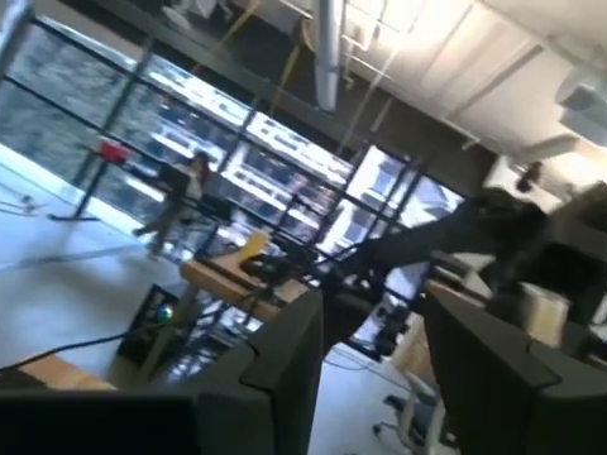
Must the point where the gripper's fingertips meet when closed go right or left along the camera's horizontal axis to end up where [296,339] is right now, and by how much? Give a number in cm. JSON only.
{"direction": "left", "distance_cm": 2.1}

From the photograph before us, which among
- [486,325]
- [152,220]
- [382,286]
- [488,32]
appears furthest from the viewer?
[152,220]

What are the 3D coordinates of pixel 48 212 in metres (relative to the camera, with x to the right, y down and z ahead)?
(-2.428, -0.137, 4.140)

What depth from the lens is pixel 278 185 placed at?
4561mm

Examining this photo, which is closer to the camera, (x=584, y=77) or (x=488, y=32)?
(x=584, y=77)

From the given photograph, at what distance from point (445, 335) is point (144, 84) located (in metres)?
5.110

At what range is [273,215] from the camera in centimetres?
455.6

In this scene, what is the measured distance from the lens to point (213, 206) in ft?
14.118

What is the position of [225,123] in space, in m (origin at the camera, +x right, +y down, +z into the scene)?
(-0.838, -1.140, 4.588)

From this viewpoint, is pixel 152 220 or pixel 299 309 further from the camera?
pixel 152 220

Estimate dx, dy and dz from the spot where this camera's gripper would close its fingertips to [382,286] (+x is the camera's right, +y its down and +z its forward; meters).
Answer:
(0.097, 0.067, 0.489)

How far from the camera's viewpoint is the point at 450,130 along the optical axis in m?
4.585

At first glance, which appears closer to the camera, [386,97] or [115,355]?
[115,355]

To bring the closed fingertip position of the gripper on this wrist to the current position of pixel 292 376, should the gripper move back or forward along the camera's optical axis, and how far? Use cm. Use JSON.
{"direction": "back", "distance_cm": 4.2}

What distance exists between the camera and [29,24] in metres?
4.663

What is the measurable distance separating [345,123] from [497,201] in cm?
433.1

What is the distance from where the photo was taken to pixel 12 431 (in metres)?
0.037

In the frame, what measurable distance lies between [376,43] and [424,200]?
1774 mm

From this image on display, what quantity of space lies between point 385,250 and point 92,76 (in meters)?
5.019

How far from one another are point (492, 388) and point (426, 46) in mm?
4078

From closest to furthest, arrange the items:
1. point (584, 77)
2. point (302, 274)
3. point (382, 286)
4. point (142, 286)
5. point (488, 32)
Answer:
point (382, 286) < point (302, 274) < point (584, 77) < point (488, 32) < point (142, 286)

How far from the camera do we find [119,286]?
3.450 m

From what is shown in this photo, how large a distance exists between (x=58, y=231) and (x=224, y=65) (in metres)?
2.338

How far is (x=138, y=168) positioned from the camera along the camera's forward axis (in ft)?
14.460

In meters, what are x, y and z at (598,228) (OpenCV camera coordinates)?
(0.252, 0.001, 0.326)

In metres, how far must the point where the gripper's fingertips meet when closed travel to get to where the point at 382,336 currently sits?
1.966

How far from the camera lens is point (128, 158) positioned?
4.355m
